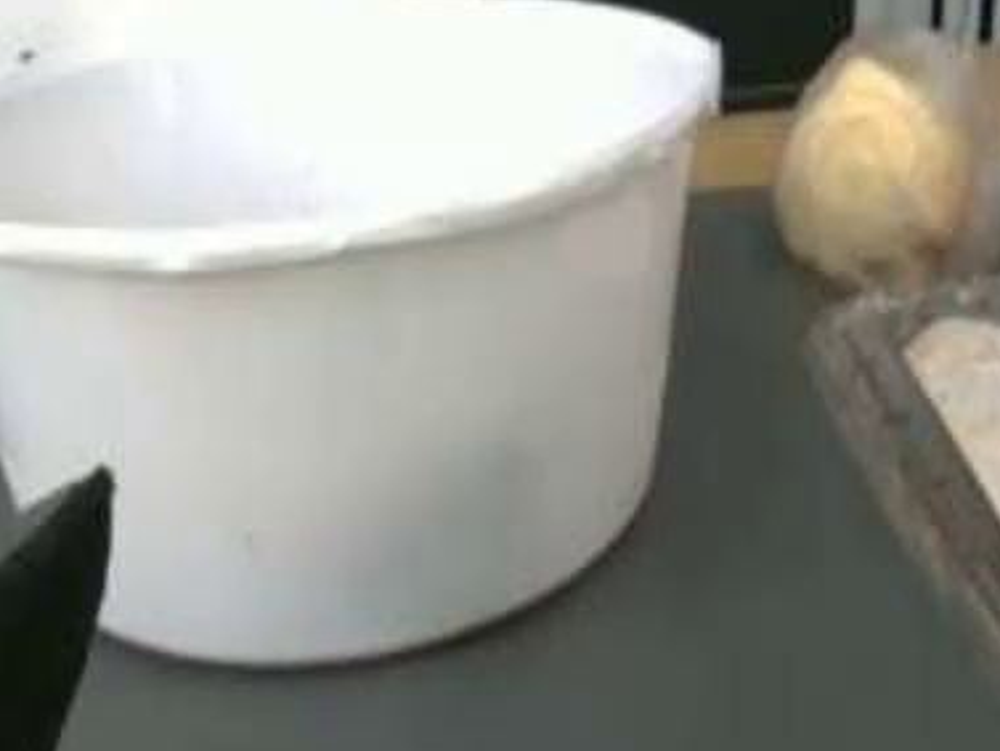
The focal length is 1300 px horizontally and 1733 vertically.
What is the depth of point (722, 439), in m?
0.411
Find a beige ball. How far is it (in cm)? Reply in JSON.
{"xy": [874, 192], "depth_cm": 49.0}
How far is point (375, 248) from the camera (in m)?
0.255
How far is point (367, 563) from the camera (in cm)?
29.4
